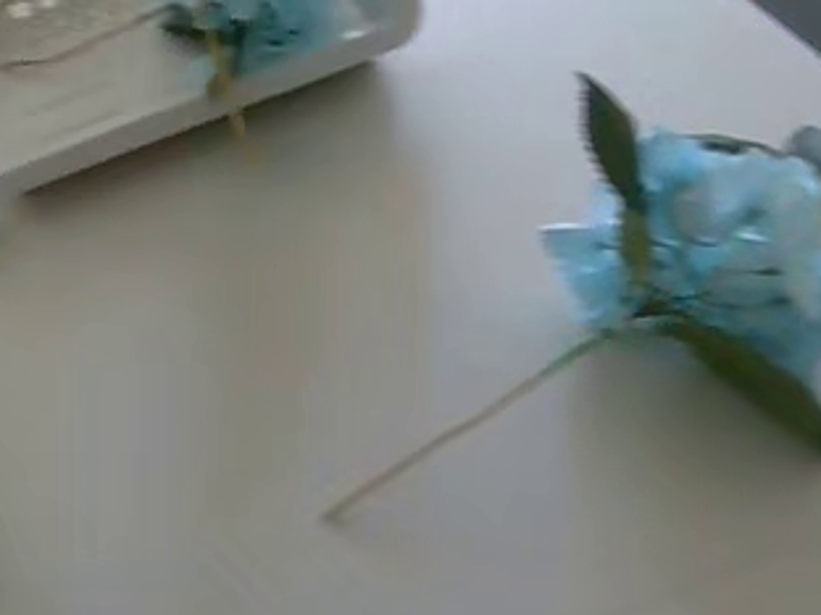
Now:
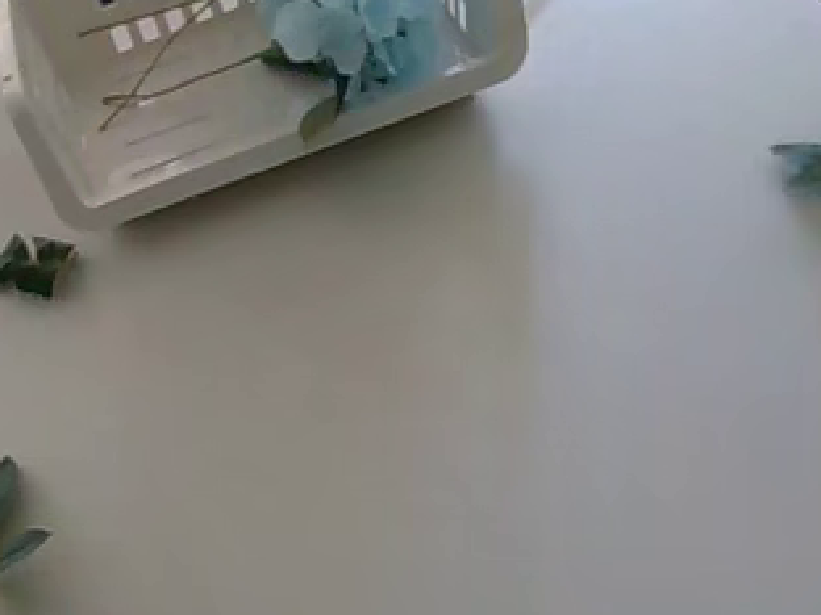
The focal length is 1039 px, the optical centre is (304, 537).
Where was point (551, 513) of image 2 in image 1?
[446, 471]
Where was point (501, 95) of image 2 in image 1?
[399, 61]
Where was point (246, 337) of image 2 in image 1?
[148, 305]
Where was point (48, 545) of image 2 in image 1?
out of view
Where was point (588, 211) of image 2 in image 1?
[483, 175]
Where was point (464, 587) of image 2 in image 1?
[362, 545]
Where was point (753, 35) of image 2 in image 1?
[642, 1]
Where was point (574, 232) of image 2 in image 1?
[470, 196]
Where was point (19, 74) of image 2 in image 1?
out of view
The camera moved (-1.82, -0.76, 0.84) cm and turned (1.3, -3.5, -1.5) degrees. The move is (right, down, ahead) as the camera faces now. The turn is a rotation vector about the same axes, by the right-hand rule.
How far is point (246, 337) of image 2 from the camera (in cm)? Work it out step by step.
In image 1: (148, 305)
Lens distortion: small
Without the rotation = (148, 305) rotated by (-1.3, 3.5, 1.5) degrees = (219, 328)
Parallax in x = 219 - 246 = -27 px
Pixels from centre = 219 - 304 = -85 px
Depth = (focal length * move right - pixels from centre * move ahead) / parallax = (1039 * (-1.82) - (-85) * 0.84) / (-27) = (-1890.98 - (-71.4)) / (-27) = -1819.58 / (-27) = 67.4 cm
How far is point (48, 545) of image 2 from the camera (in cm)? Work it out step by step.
In image 1: out of view, so can't triangulate
Depth ~ 62.0 cm
